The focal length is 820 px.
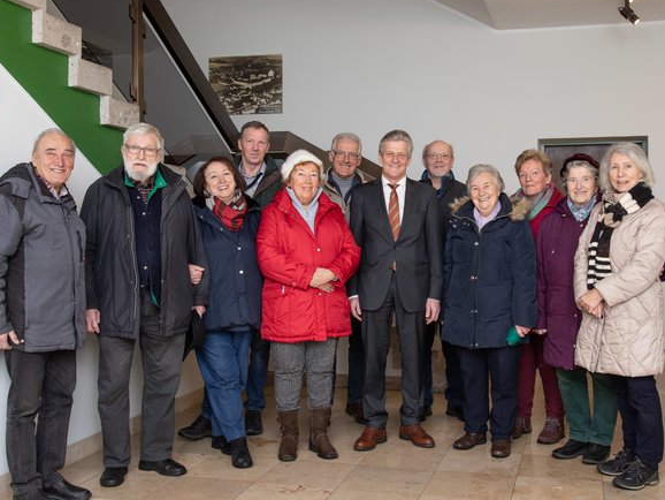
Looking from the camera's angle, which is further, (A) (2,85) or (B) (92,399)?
(B) (92,399)

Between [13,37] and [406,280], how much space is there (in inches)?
88.2

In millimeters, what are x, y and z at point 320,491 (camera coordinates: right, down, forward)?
(-54, 1084, 3674)

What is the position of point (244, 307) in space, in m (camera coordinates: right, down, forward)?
(-0.45, 0.29, 4.14)

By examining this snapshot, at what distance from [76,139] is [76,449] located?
1.57 metres

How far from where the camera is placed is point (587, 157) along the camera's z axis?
4201mm

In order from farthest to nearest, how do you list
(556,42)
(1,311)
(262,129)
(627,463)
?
(556,42) > (262,129) > (627,463) > (1,311)

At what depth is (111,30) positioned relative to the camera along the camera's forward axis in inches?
182

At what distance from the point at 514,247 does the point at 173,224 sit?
1.69m

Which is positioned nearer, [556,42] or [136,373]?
[136,373]

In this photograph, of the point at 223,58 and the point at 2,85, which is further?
the point at 223,58

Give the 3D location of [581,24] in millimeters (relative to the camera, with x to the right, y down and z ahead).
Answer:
(2164, -1955, 7136)

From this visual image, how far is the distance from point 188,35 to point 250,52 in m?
0.66

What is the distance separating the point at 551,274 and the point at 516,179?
10.6 ft

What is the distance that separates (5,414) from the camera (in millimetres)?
3542

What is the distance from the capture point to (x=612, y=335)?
12.1ft

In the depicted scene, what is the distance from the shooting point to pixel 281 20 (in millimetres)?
7748

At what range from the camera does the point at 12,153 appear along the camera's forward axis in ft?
11.9

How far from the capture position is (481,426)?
442 cm

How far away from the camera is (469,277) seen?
419 cm

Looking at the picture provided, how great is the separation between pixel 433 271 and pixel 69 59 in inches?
85.1

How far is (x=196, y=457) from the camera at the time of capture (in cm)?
424

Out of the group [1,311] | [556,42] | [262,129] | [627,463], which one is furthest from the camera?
[556,42]
